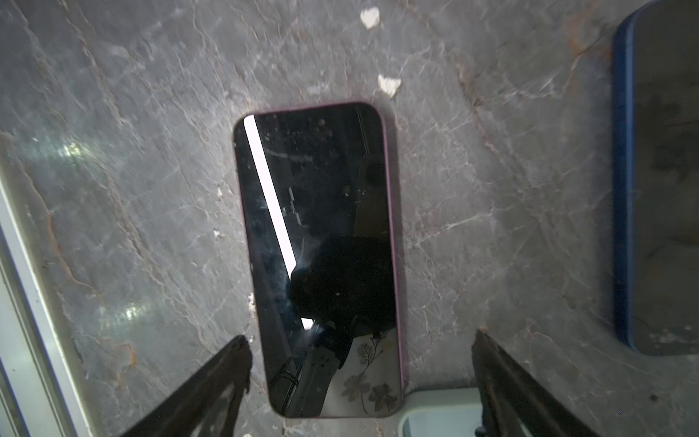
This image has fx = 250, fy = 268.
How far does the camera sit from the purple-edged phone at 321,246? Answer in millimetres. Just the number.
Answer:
121
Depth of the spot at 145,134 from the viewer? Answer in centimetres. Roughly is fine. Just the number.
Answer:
13
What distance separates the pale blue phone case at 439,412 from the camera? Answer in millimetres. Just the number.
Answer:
131
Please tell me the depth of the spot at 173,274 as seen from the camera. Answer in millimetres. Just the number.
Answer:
133
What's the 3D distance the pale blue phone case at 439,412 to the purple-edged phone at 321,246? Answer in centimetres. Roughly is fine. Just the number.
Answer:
10
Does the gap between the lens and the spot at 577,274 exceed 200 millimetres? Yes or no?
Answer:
No
